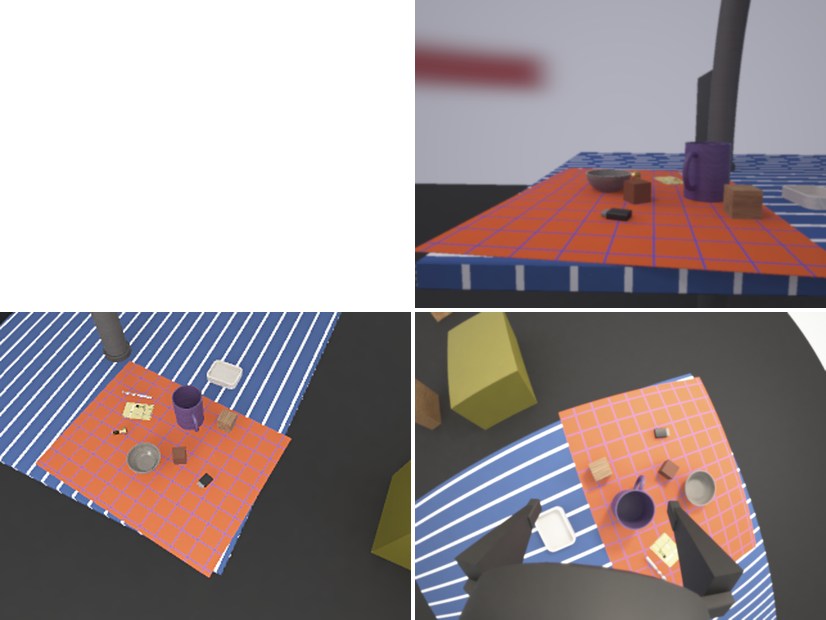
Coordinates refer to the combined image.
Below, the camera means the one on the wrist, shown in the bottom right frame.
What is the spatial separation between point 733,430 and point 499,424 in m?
1.969

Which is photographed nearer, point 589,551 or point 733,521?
point 589,551

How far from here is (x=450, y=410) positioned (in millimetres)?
1328

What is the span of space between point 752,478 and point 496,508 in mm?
1909

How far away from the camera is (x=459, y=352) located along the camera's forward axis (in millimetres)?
929

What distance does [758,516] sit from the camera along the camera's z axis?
156.5 centimetres

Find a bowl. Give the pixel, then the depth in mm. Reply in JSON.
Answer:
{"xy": [699, 487], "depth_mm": 519}

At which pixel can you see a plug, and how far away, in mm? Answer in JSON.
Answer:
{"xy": [661, 433], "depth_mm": 516}

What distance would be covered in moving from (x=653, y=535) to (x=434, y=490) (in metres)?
0.647

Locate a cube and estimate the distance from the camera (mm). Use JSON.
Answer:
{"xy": [600, 469], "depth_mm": 454}

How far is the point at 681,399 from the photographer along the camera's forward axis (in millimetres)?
549

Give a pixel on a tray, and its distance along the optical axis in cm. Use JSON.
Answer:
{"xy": [555, 529], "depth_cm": 46.2}

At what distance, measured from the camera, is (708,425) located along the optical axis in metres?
0.550

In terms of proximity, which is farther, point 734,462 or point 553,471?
point 734,462

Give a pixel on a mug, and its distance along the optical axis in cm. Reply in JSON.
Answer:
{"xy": [634, 506], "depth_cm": 49.1}

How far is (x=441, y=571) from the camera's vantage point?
0.394 meters

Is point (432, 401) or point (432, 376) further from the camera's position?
point (432, 376)

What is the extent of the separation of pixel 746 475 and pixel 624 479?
1.569m

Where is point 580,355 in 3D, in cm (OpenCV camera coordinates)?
(-33.4, -93.7, 153.2)

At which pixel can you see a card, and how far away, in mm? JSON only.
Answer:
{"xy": [666, 549], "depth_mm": 491}

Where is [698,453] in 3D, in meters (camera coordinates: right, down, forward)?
(0.215, -0.036, 0.535)

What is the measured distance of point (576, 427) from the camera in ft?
1.643

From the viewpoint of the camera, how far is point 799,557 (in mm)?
1599
